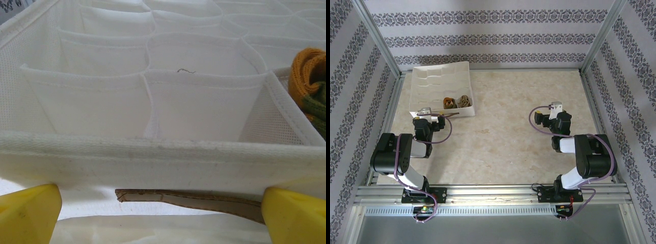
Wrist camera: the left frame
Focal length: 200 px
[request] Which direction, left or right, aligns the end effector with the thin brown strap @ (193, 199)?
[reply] Right.
